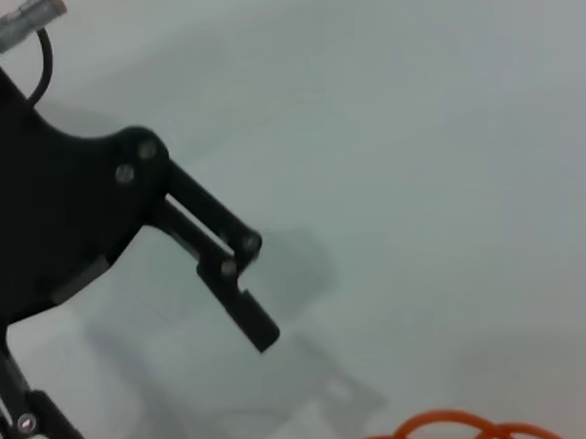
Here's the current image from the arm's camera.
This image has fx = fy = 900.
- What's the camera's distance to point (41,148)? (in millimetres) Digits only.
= 255
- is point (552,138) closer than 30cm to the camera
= no
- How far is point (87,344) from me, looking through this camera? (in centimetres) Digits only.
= 41.1
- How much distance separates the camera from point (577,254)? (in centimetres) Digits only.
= 40.5
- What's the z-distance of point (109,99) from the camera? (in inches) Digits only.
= 21.4
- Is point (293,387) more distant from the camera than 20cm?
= yes
